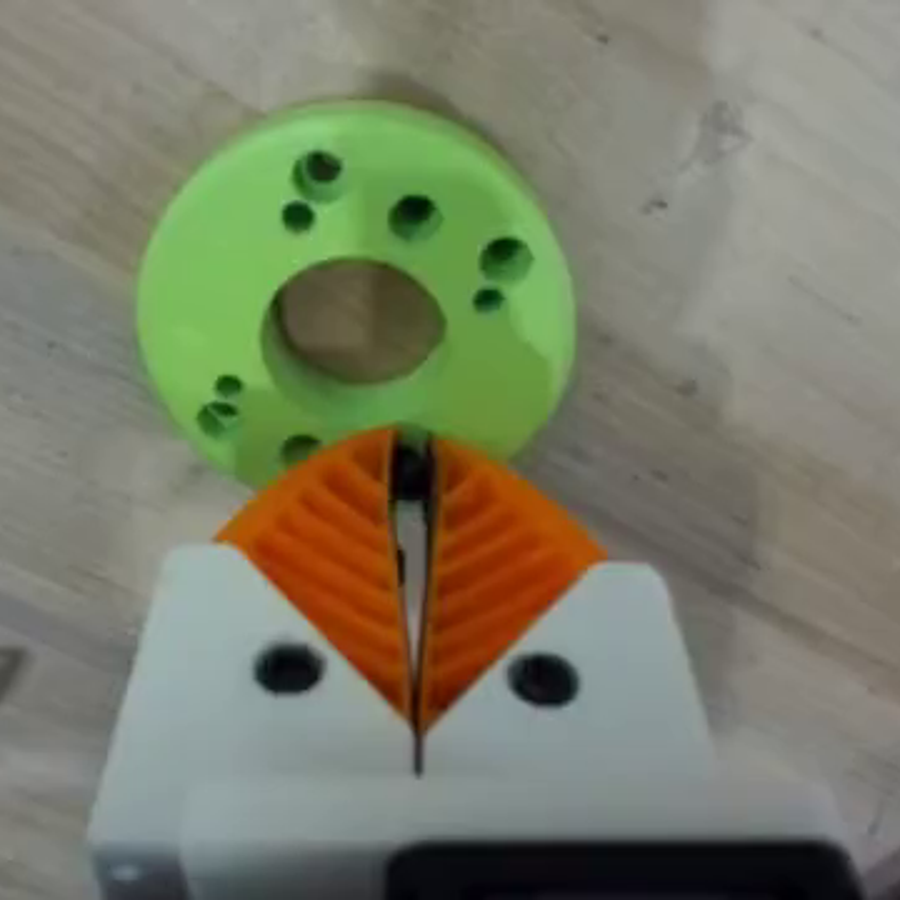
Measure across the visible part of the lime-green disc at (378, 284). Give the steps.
Physical span ≈ 9.2 cm
Edges: (139, 311), (567, 263)
Span in pixels = √((567 - 139)² + (311 - 263)²) = 431 px
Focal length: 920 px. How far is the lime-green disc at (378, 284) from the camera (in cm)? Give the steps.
Distance = focal length × physical span / span in pixels = 920 × 9.2 / 431 = 19.6 cm
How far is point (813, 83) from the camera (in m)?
0.18
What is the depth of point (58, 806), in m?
0.29
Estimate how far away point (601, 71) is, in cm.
17.8
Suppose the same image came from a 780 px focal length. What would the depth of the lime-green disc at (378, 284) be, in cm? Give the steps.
Distance = focal length × physical span / span in pixels = 780 × 9.2 / 431 = 16.6 cm
